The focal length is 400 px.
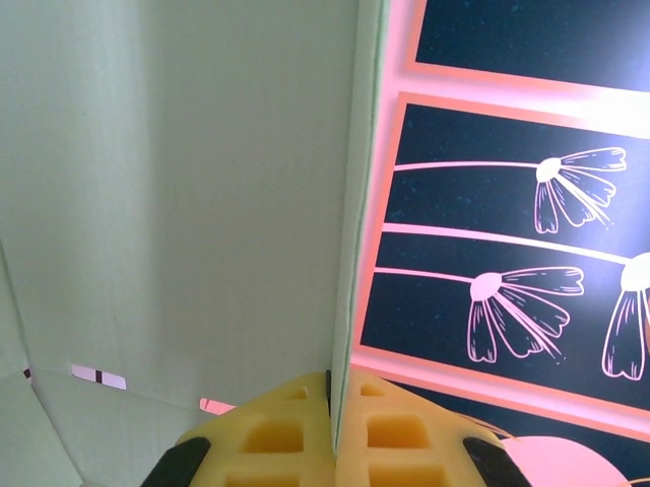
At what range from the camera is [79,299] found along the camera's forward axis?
123mm

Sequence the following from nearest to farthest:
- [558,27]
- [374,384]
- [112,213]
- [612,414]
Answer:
[374,384] < [112,213] < [558,27] < [612,414]

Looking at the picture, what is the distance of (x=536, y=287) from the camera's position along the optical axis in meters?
0.473

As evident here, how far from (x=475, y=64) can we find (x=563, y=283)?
0.268 meters

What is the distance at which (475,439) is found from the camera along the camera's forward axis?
0.062 meters

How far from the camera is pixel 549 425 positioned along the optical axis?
0.516 metres

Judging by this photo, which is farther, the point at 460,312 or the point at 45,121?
the point at 460,312

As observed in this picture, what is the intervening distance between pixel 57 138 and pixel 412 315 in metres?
0.460

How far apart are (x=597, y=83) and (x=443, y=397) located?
408 millimetres

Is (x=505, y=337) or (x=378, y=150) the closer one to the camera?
(x=378, y=150)

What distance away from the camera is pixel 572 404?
0.502 metres

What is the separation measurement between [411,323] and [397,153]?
214 mm

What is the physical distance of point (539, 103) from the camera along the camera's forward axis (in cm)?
42.2

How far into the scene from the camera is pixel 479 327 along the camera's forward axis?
1.637 feet

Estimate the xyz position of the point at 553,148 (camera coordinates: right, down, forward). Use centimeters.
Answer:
(24.7, -10.7, 43.1)

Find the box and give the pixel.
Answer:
[184,183]

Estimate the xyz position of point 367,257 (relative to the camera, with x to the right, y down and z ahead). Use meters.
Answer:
(0.053, 0.012, 0.500)

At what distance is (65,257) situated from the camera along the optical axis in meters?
0.118
